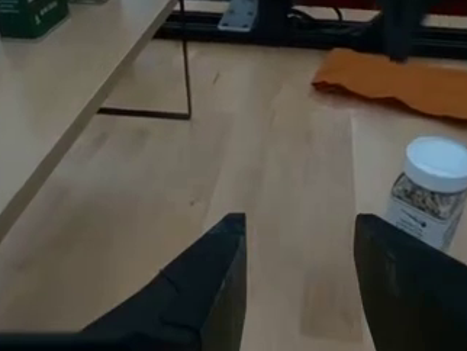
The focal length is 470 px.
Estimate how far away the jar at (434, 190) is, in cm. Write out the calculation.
Physical span ≈ 4.4 cm
Endpoints: (398, 177), (465, 202)
Span in pixels = √((465 − 398)² + (202 − 177)²) = 72 px
Distance = focal length × physical span ÷ span in pixels = 470 × 4.4 ÷ 72 = 28.7 cm
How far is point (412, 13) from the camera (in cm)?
29.2
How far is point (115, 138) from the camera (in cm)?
50.7
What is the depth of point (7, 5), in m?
0.329
